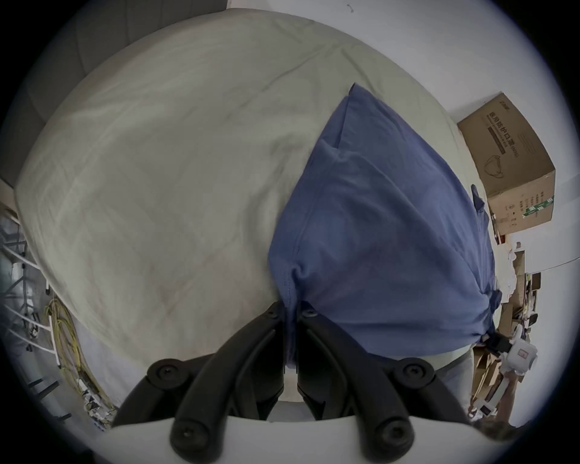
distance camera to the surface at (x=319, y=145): 5.3 inches
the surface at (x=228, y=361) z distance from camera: 2.0 inches
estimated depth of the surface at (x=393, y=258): 5.4 inches
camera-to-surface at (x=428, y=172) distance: 6.5 inches
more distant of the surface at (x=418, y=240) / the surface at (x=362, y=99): The surface at (x=362, y=99)
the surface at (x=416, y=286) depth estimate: 5.2 inches
